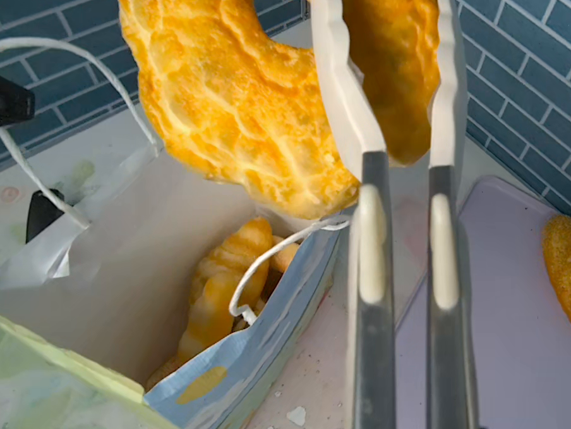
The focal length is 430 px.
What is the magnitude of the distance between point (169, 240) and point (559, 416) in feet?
1.544

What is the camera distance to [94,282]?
1.170 feet

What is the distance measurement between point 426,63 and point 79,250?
0.275 m

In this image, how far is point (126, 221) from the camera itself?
0.354 meters

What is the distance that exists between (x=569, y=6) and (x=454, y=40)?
453mm

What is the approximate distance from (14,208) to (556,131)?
72.3 centimetres

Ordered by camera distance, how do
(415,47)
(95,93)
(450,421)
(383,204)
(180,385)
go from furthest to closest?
(95,93)
(180,385)
(415,47)
(383,204)
(450,421)

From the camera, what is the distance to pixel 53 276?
0.324 metres

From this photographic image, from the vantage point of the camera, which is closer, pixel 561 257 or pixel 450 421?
pixel 450 421

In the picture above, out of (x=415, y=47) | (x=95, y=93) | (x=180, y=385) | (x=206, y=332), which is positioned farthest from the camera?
(x=95, y=93)

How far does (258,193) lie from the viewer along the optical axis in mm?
160

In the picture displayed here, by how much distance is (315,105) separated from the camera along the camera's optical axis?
5.58 inches

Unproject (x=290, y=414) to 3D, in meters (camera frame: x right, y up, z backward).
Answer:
(0.011, -0.208, -0.495)

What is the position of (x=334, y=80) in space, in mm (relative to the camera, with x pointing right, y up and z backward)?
(14, 33, -114)

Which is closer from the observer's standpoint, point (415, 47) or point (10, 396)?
point (415, 47)

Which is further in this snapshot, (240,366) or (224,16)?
(240,366)

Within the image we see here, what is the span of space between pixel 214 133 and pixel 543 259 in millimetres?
539

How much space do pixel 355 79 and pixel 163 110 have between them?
2.91 inches

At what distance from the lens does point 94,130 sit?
26.91 inches

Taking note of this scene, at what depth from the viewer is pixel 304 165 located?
0.471ft

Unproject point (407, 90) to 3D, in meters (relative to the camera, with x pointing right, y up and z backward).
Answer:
(0.040, 0.038, -0.135)

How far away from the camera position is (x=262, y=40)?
0.496 feet

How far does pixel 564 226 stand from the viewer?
0.506 metres
